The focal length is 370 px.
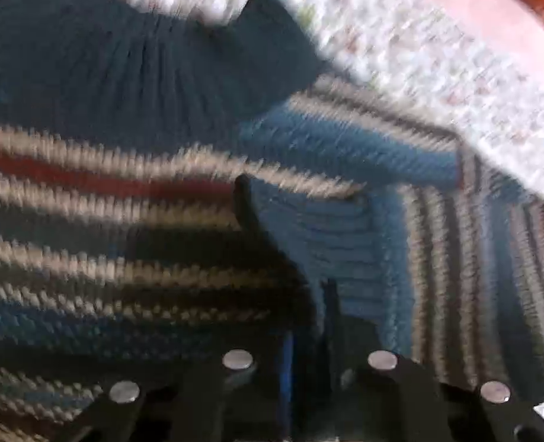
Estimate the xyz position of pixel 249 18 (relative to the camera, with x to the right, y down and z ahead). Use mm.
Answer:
(-13, -96, 155)

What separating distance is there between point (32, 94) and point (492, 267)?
0.833 ft

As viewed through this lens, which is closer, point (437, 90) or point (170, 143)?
point (170, 143)

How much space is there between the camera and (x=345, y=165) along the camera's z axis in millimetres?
169

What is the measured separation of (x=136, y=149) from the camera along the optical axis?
137 mm

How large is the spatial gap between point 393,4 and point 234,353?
297 millimetres

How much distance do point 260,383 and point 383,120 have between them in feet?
0.505

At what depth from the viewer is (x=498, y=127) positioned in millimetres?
272

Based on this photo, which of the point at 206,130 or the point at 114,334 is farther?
the point at 206,130

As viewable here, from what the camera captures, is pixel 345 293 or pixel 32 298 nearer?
pixel 32 298

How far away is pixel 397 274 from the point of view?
16.2 centimetres

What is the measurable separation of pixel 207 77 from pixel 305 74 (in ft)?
0.159

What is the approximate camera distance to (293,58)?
0.164 m

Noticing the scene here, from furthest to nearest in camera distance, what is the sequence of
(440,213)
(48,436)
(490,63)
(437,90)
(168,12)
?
(490,63)
(437,90)
(440,213)
(168,12)
(48,436)

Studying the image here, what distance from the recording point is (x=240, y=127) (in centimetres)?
15.3

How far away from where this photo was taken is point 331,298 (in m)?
0.113

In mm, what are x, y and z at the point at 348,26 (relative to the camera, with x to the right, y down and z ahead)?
(50, -133, 220)

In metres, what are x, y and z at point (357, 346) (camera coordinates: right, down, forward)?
(0.021, 0.032, 0.086)

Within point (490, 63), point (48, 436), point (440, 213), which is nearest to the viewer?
point (48, 436)

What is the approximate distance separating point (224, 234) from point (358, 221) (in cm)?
6.1

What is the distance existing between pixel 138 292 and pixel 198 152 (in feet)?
0.198

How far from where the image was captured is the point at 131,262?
0.419 feet

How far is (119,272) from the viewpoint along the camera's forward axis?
12.5 centimetres
